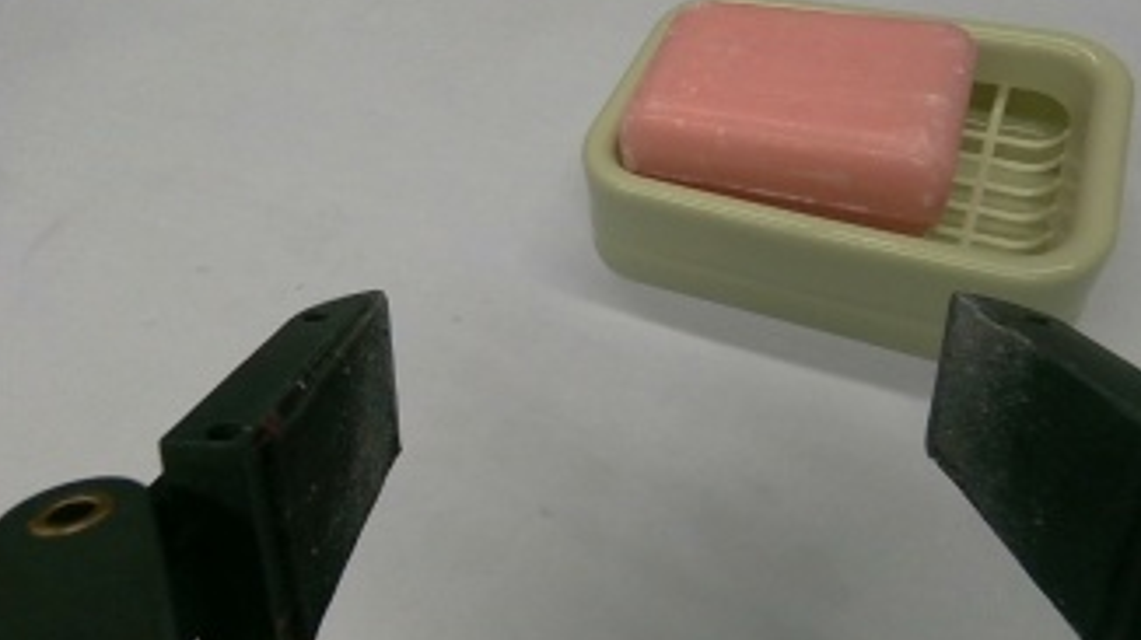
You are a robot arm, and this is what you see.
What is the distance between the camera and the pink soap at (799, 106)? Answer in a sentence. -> The pink soap at (799, 106) has a depth from the camera of 17.1 cm.
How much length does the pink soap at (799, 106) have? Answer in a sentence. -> The longest side of the pink soap at (799, 106) is approximately 7.2 cm.
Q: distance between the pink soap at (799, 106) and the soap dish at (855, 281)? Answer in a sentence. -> The vector from the pink soap at (799, 106) to the soap dish at (855, 281) has a length of 4.1 cm.
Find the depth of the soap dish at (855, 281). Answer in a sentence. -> Measured from the camera, the soap dish at (855, 281) is 17.1 cm away.
